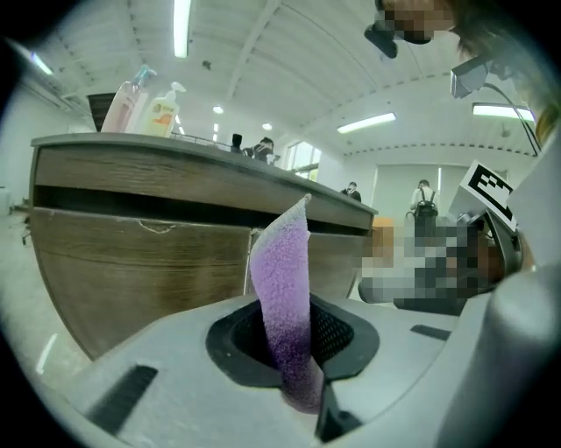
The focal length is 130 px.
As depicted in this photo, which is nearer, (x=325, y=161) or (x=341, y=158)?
(x=341, y=158)

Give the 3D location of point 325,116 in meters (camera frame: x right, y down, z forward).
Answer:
(0.872, -2.400, 2.421)

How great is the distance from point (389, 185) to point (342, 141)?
186.5cm

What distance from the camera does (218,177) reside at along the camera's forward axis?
15.0cm

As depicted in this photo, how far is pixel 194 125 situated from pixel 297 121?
299.6 cm

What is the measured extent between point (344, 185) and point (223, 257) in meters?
4.67

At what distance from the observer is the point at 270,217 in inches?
8.12

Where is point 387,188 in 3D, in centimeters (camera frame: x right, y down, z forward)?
(284.9, -99.8, 313.8)

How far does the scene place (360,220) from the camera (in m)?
0.36

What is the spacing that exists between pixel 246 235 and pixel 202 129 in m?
4.73

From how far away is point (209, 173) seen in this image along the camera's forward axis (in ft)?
0.47

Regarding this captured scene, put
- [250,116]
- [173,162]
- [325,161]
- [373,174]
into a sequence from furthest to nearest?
1. [325,161]
2. [373,174]
3. [250,116]
4. [173,162]

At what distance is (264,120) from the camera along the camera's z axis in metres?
2.77

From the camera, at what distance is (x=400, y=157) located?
8.970 feet

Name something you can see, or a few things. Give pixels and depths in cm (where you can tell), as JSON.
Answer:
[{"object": "upright purple cloth", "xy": [280, 271], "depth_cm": 6.6}, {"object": "sink cabinet", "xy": [132, 280]}]

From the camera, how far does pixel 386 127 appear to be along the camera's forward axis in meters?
2.14

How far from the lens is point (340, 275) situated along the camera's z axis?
365 mm

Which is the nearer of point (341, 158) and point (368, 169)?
point (368, 169)
